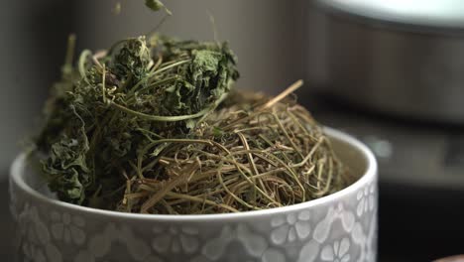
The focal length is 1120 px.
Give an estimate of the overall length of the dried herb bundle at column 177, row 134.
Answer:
Around 90 millimeters
